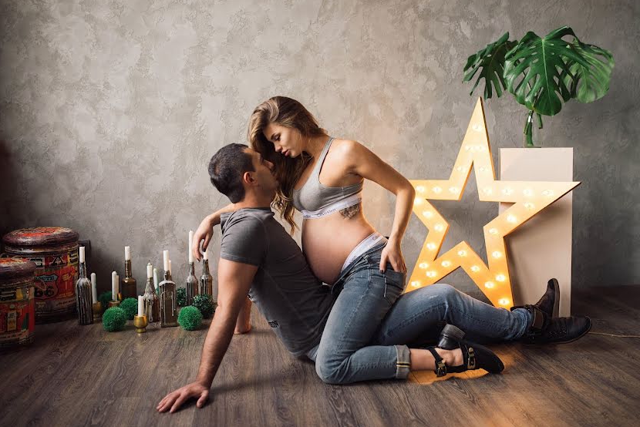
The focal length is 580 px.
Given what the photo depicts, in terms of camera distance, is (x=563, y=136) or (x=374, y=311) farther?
(x=563, y=136)

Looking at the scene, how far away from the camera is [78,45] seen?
315cm

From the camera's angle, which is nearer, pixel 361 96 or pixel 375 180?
pixel 375 180

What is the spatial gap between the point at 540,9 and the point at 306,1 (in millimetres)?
1365

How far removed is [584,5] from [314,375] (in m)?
2.69

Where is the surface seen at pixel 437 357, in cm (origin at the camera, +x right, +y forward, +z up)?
(44, 215, -53)

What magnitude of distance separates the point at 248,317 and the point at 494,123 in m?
1.84

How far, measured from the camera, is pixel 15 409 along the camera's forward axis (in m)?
1.96

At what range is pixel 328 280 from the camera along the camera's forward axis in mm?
2376

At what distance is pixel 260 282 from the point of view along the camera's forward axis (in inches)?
85.9

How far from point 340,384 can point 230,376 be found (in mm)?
436

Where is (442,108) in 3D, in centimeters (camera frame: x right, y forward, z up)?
(72, 340, 62)

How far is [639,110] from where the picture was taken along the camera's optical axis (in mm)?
3516

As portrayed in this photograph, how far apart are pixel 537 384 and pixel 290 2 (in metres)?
2.33

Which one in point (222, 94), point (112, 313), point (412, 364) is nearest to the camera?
point (412, 364)

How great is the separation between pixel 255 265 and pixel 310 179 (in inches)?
17.8

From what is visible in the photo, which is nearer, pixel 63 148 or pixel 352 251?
pixel 352 251

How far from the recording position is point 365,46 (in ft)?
10.9

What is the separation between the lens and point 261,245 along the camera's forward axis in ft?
6.88

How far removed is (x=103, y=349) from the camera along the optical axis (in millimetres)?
2568

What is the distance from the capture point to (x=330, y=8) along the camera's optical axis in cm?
327

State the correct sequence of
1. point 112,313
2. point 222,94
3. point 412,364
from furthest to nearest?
1. point 222,94
2. point 112,313
3. point 412,364

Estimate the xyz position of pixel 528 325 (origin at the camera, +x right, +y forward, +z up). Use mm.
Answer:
(869, 2419, -467)
